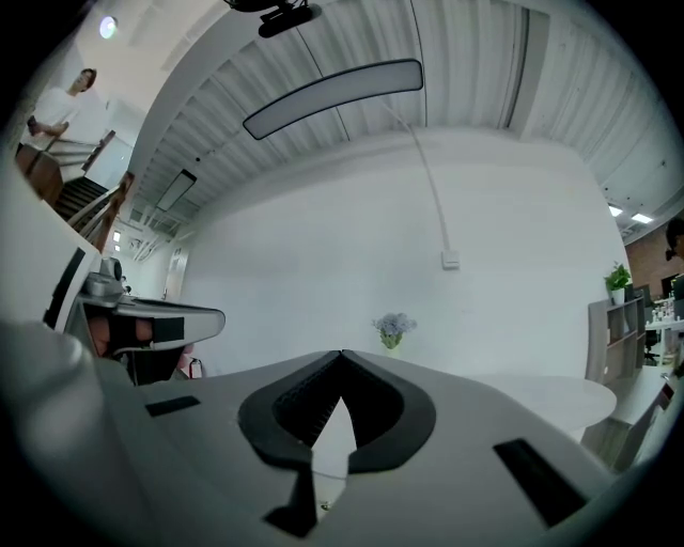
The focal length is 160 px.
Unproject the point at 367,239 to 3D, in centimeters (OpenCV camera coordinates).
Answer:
(15.0, -18.4, 97.2)

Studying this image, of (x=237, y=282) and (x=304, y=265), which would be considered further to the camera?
(x=237, y=282)

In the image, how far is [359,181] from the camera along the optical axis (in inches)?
44.60

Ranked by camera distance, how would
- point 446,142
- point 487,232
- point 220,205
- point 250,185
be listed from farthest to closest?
1. point 220,205
2. point 250,185
3. point 446,142
4. point 487,232

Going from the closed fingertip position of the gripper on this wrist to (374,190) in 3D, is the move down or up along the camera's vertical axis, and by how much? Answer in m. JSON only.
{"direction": "up", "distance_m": 0.611}

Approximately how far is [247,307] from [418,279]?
123.3cm

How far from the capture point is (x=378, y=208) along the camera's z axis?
1007 mm

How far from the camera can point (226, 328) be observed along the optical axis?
3.915ft

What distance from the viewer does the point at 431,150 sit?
3.307 ft

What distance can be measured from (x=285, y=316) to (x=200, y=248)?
6.012 feet

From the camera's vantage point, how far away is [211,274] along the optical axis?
148.9 centimetres

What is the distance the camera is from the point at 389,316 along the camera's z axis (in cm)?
59.5

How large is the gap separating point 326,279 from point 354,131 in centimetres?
141.7

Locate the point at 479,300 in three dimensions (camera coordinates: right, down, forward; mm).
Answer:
(691, 156, 667)

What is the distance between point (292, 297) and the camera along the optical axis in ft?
3.41

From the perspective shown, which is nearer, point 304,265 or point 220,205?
point 304,265

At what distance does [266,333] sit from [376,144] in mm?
1773

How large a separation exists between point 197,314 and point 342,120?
1735 millimetres

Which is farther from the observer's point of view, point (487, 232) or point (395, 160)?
point (395, 160)

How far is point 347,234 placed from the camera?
1.03m

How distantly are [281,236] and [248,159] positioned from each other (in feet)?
3.99

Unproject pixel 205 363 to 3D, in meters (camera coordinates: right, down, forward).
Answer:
(-1.366, 0.940, 1.193)

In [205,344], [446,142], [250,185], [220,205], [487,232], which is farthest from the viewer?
[220,205]

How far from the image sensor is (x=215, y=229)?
173.3 centimetres

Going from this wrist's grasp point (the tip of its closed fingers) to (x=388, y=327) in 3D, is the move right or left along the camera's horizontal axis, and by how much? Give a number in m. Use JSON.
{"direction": "right", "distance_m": 0.179}

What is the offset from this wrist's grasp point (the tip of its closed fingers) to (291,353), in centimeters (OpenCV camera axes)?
(-31.6, 47.3, 82.5)

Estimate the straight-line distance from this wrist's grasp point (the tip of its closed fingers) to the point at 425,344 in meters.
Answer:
0.80
